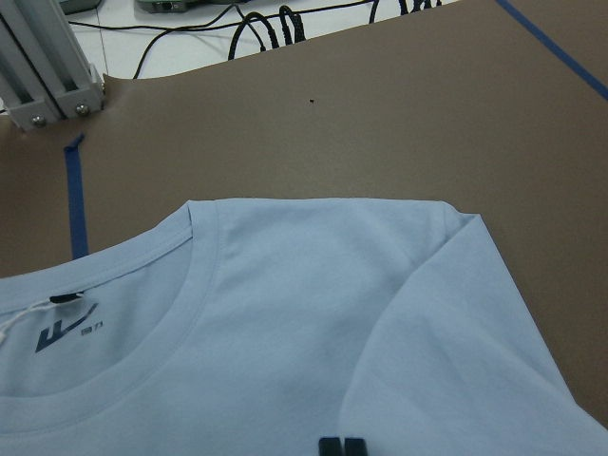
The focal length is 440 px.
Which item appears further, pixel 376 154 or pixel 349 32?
pixel 349 32

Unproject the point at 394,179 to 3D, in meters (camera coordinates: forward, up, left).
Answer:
(0.303, 0.033, -0.062)

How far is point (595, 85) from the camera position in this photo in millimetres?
348

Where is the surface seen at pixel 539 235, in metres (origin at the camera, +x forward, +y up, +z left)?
(0.273, -0.005, -0.145)

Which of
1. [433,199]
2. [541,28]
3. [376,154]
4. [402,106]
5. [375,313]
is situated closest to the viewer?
[375,313]

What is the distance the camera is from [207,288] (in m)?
0.262

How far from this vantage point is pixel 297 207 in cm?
29.2

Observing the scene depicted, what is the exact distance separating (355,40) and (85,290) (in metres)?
0.302

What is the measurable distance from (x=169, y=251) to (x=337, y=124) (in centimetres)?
15.6

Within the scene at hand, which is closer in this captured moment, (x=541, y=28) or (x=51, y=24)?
(x=51, y=24)

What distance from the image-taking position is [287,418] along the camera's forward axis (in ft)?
0.719

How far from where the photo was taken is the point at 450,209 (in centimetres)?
28.6

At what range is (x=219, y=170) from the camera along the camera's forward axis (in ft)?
1.032

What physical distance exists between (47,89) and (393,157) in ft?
0.849

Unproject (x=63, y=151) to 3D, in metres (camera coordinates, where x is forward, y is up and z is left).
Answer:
(0.330, 0.057, 0.182)

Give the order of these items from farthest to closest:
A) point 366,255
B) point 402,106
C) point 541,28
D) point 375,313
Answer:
point 541,28 > point 402,106 > point 366,255 > point 375,313

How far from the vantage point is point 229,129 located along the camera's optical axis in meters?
0.338

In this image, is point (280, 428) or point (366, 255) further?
point (366, 255)

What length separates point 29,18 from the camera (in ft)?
0.929

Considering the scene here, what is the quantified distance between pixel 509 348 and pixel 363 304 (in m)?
0.080

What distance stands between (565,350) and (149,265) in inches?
9.51

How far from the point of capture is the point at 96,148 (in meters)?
0.332

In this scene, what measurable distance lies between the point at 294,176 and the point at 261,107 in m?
0.077
